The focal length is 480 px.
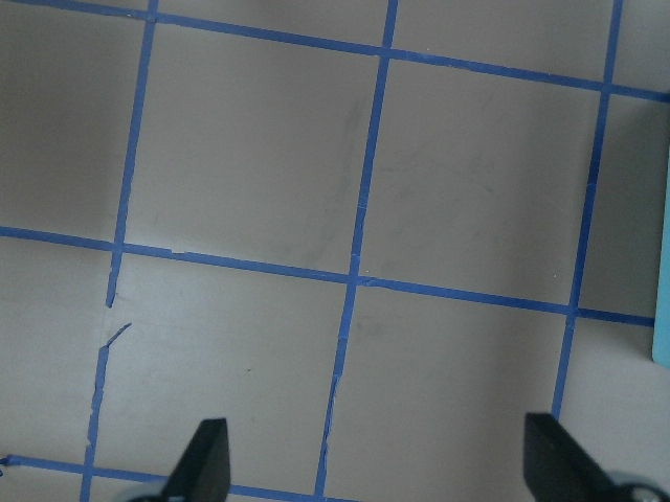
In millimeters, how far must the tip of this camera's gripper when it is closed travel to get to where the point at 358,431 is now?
384

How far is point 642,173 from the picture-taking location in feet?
1.696

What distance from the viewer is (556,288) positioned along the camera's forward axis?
51.9 centimetres

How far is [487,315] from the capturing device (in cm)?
51.8

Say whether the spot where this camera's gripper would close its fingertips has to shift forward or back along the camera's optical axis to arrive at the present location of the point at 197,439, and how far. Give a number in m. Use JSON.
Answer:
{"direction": "back", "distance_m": 0.031}

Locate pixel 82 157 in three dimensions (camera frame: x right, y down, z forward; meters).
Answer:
(-0.268, -0.094, 0.500)

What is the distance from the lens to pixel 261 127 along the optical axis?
50.4 centimetres

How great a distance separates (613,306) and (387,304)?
0.245 meters

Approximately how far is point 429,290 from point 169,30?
1.256ft

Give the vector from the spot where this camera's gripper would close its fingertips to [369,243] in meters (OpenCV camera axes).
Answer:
(0.018, -0.065, 0.352)

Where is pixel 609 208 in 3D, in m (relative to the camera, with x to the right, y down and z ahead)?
(0.287, -0.042, 0.517)

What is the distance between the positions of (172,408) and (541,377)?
39.7 centimetres

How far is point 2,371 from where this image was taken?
50.6 centimetres

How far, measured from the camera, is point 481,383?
1.708 feet

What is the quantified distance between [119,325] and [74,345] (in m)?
0.052

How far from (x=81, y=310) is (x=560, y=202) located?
0.519m

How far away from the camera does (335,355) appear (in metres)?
0.515

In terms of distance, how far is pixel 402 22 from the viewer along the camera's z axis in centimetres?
50.4

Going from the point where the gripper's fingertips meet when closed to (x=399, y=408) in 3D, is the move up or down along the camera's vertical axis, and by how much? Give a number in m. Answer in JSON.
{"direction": "down", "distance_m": 0.112}

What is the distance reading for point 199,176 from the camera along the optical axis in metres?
0.504

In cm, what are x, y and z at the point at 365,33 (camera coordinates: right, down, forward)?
(2.6, -22.3, 50.4)

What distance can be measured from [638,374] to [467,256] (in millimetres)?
229
